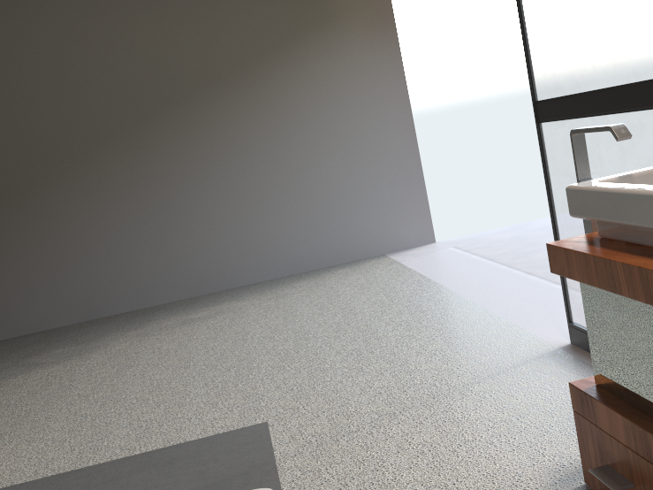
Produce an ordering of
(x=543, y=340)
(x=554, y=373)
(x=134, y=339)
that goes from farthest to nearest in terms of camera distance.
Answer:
(x=134, y=339), (x=543, y=340), (x=554, y=373)

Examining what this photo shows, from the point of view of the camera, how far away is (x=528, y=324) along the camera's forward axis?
391cm

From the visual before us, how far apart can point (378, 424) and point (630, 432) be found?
4.20ft

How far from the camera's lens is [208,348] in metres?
4.83

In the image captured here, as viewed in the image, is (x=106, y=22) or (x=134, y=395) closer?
(x=134, y=395)

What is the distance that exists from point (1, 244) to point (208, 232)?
1.70 meters

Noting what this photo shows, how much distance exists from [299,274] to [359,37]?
6.96 feet

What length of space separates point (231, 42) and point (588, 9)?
3004 millimetres

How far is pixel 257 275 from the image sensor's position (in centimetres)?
691

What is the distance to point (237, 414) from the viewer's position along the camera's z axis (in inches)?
136

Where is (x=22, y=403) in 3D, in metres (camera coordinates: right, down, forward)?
(-1.70, 0.89, 4.42)

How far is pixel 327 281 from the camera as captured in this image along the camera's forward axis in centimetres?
626

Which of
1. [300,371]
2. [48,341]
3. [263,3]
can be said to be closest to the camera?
[300,371]

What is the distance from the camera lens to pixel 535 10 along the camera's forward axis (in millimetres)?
5544

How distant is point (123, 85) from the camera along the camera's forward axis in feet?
21.6

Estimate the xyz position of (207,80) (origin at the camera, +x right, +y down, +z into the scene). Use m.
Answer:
(-1.01, -1.38, 6.68)

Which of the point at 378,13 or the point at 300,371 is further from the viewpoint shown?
the point at 378,13

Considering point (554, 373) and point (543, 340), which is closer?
point (554, 373)

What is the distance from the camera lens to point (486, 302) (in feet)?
14.8

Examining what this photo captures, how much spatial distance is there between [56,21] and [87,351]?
279 cm

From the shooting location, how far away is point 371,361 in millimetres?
3840

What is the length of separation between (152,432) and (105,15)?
4.21m

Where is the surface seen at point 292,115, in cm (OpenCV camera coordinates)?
(-29, -112, 681)
